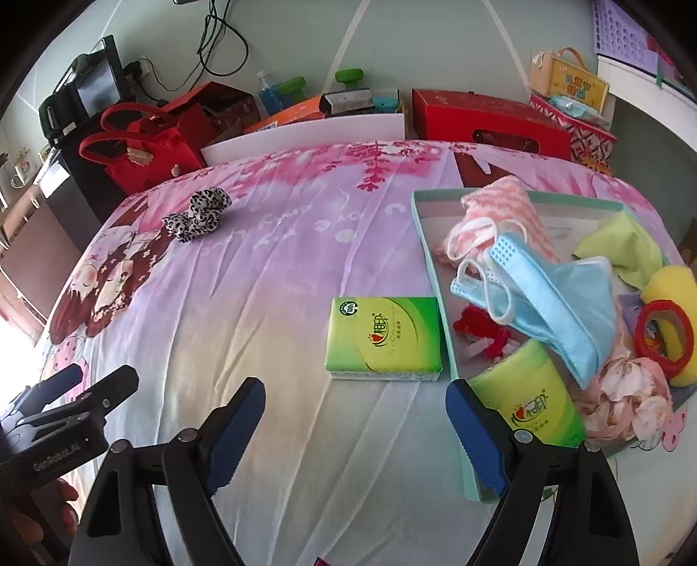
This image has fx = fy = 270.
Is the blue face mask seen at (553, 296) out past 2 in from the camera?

yep

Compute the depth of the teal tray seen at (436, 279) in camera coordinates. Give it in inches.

6.1 in

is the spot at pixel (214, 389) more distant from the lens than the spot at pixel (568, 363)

yep

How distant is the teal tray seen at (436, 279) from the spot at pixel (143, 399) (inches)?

9.3 in

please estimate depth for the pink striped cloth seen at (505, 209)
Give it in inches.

5.9 in

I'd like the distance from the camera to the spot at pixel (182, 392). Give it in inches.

6.3 in

